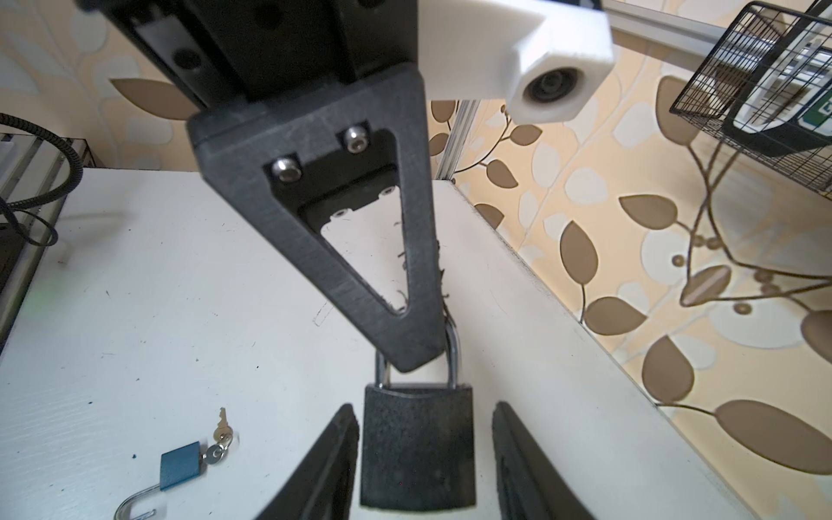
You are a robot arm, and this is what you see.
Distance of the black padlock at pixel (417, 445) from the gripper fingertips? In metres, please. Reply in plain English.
Close to 0.018 metres.

